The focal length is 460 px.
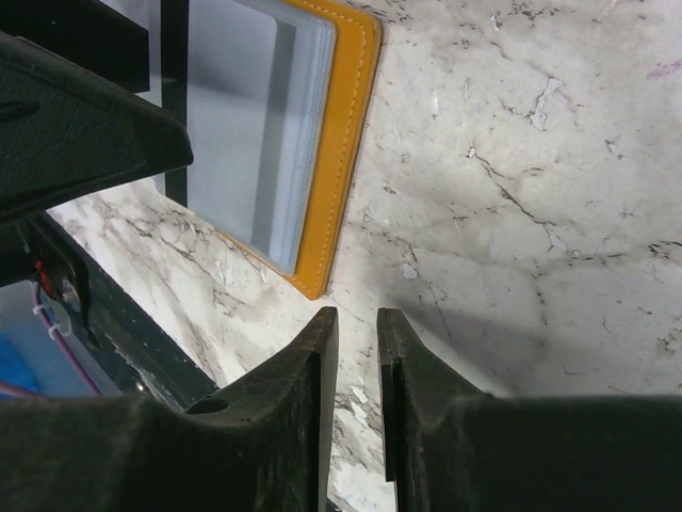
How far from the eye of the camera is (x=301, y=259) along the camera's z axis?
0.174m

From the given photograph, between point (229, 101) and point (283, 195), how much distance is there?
38mm

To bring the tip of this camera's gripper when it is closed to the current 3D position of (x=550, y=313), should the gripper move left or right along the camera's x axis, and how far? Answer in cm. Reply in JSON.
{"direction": "right", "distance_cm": 5.1}

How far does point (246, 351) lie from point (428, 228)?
143 millimetres

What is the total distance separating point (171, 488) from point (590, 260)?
106 mm

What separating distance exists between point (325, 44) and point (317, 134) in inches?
1.06

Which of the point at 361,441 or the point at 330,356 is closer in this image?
the point at 330,356

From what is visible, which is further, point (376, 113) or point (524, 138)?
point (376, 113)

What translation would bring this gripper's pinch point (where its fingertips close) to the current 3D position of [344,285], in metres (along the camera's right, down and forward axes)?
(-0.004, -0.008, 0.026)

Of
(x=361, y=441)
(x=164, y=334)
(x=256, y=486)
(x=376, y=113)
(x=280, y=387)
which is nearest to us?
(x=256, y=486)

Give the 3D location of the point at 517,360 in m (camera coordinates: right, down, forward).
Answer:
(0.053, 0.031, 0.133)

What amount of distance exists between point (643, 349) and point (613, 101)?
0.060m

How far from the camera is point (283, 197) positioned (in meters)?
0.164

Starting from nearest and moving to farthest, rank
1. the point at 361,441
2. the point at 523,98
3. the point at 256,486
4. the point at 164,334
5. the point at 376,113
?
the point at 256,486, the point at 523,98, the point at 376,113, the point at 361,441, the point at 164,334

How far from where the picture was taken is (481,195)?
0.124 m

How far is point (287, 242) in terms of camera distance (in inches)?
6.50

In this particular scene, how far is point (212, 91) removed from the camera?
167 mm

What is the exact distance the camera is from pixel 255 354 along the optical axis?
0.794 ft

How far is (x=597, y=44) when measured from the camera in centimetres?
9.4

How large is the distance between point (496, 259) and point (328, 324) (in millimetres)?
50

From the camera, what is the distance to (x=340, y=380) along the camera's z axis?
198mm

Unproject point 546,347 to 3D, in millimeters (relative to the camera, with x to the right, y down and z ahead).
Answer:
(58, 26, 126)

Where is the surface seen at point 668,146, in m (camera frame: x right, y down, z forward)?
(0.069, -0.023, 0.091)

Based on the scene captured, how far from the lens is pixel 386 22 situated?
0.419 feet

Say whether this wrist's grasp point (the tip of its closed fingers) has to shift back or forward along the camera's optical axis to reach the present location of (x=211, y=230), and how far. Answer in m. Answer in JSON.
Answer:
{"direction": "forward", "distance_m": 0.081}

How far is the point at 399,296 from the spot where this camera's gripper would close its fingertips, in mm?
17

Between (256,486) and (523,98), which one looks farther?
(523,98)
